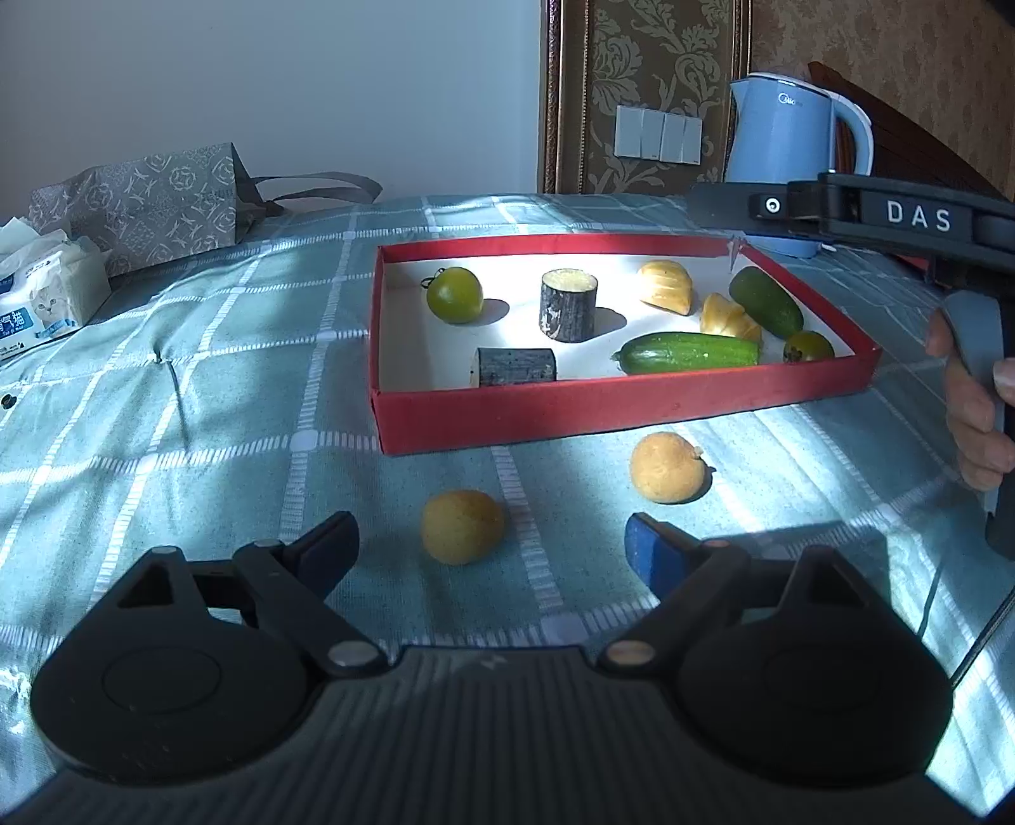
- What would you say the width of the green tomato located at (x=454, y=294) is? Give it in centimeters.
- Approximately 3.4 centimeters.
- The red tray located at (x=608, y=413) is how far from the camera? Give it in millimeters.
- Roughly 206 millimeters from the viewpoint.
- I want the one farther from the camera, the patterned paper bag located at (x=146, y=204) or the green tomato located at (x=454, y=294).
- I think the patterned paper bag.
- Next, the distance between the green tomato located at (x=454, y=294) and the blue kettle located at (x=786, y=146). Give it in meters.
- They're about 0.472 meters apart.
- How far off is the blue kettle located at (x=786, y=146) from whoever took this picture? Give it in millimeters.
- Its depth is about 426 millimeters.
